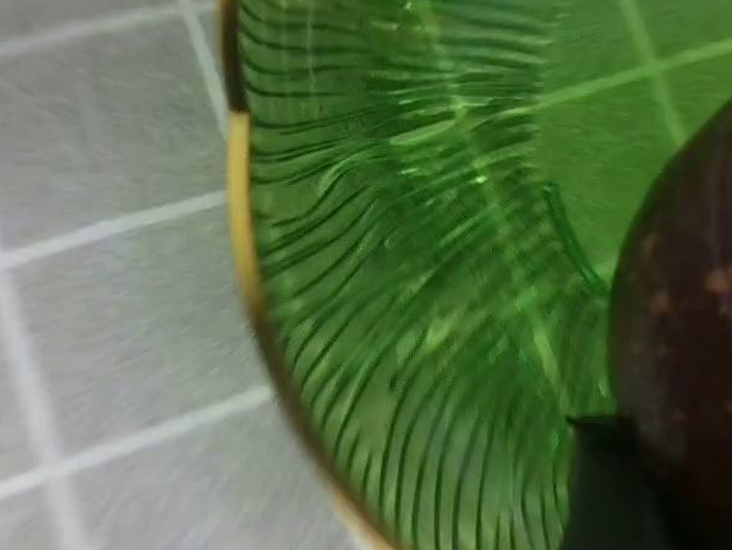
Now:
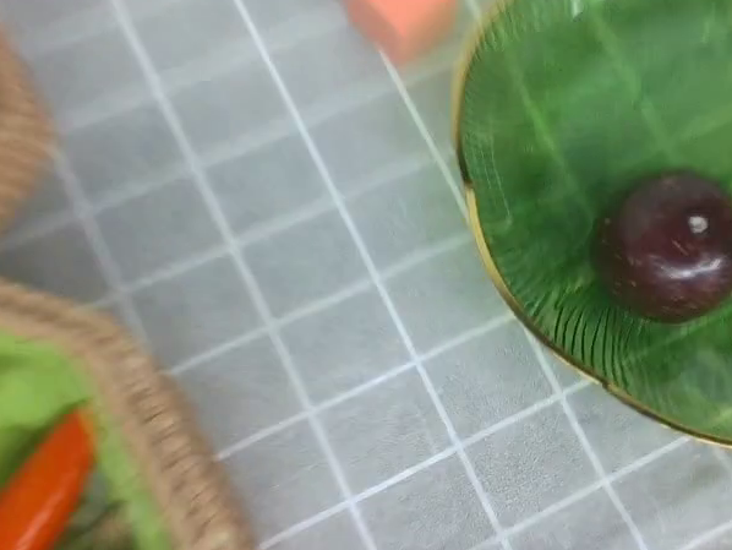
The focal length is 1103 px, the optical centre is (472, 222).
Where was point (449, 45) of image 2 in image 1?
out of view
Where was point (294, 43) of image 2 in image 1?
out of view
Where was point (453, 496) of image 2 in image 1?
out of view
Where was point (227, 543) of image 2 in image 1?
out of view
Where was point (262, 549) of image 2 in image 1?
out of view
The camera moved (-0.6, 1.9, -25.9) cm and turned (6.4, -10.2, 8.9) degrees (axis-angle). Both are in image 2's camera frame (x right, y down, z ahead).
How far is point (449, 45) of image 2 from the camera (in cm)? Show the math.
Match in image 1: out of view, so can't triangulate
Estimated depth ~ 51.4 cm
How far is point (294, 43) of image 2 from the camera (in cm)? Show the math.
Match in image 1: out of view, so can't triangulate
Estimated depth ~ 51.4 cm
